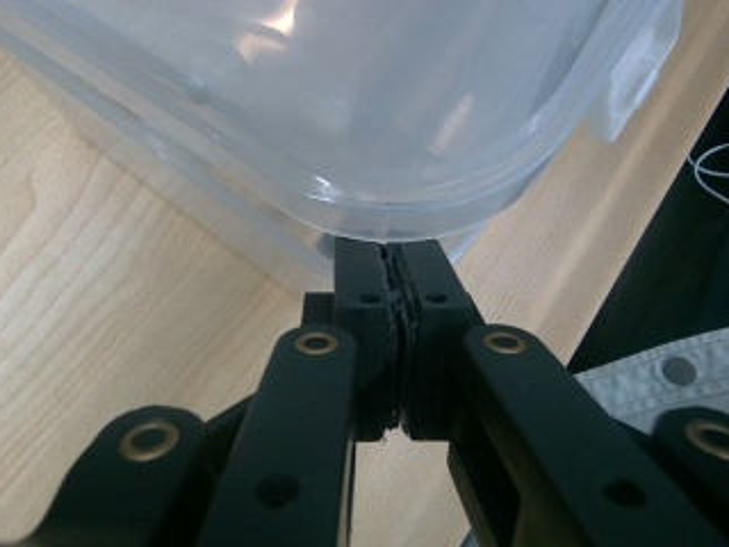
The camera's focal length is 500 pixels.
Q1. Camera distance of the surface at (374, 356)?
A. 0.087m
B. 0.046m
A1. A. 0.087m

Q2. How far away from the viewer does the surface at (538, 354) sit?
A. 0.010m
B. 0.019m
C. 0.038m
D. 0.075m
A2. D. 0.075m

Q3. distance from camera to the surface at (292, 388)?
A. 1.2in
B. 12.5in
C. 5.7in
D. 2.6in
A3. D. 2.6in

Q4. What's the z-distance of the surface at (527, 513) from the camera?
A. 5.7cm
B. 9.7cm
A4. A. 5.7cm

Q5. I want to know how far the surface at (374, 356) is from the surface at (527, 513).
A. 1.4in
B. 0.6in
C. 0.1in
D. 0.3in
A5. A. 1.4in

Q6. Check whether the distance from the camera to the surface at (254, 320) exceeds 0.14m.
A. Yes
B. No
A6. A. Yes

